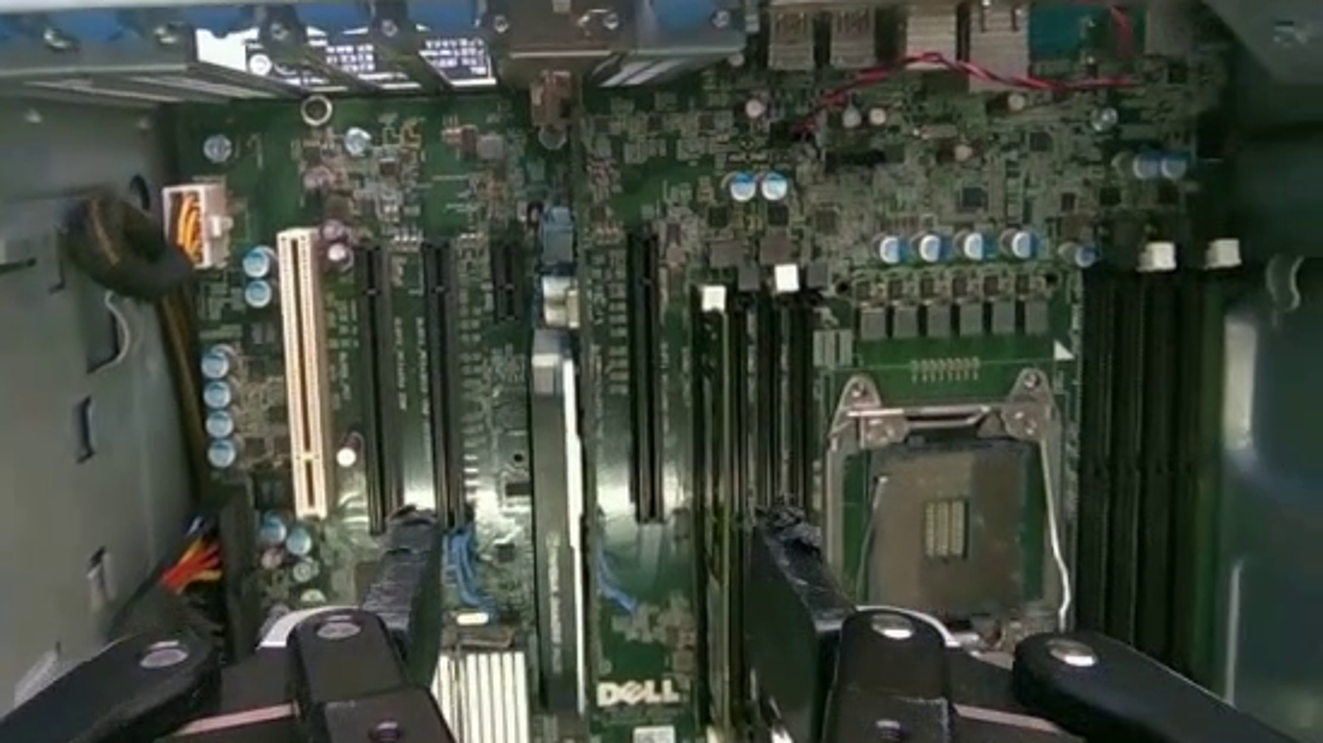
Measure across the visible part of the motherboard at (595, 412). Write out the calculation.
Real span ≈ 27.3 cm
Edge pixels: (208, 449), (1082, 367)
Span in pixels = sqrt((1082 - 208)^2 + (449 - 367)^2) = 878 px
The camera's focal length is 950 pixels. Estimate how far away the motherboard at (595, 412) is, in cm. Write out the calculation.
Depth = focal length * real span / span in pixels = 950 * 27.3 / 878 = 29.5 cm
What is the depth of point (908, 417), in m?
0.296
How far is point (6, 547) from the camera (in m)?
0.194
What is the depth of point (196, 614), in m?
0.258
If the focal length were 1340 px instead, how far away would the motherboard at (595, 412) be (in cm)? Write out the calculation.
Depth = focal length * real span / span in pixels = 1340 * 27.3 / 878 = 41.7 cm
